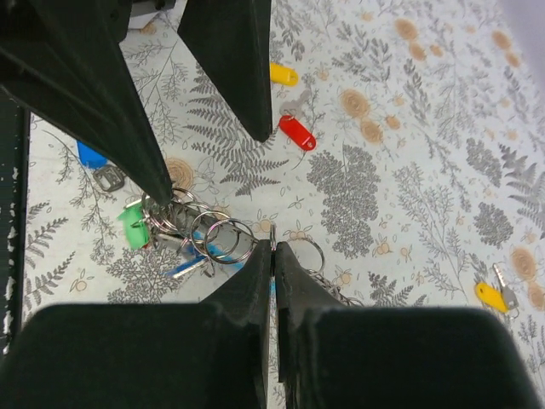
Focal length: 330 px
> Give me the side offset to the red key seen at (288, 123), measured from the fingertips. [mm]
right: 14 mm
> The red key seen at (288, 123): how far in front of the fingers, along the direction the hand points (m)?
~0.218 m
